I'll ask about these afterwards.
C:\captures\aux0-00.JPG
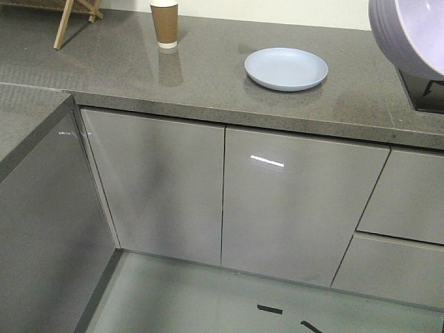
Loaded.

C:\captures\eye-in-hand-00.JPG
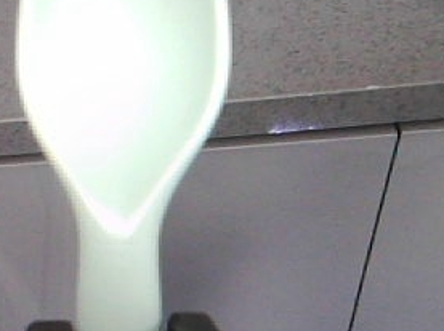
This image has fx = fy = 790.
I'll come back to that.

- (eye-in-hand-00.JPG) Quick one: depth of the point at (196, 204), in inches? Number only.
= 27.6
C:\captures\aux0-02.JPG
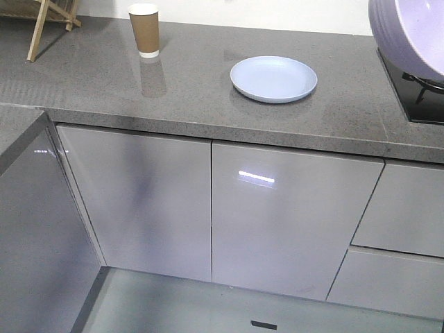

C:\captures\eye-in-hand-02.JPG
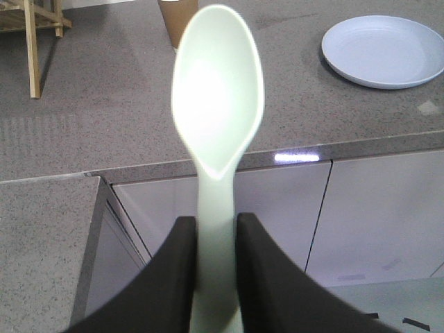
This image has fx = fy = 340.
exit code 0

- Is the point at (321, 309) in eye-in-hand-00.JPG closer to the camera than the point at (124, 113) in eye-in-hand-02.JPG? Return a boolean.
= False
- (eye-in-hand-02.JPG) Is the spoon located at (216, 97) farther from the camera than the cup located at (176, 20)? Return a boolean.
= False
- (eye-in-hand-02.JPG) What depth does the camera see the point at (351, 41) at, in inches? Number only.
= 27.4
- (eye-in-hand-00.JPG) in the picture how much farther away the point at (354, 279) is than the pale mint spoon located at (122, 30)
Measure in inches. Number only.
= 26.5
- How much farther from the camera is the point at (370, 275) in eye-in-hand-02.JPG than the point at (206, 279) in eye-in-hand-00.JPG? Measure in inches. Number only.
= 8.8
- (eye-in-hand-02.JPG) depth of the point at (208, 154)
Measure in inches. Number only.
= 5.1
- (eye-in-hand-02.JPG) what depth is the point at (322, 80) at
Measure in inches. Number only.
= 25.5
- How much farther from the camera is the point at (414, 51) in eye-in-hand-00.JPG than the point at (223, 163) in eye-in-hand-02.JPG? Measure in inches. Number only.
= 20.1
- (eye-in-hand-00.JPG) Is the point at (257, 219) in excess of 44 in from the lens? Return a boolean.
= False
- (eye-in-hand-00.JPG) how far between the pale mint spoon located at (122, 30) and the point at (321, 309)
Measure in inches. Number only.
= 29.4
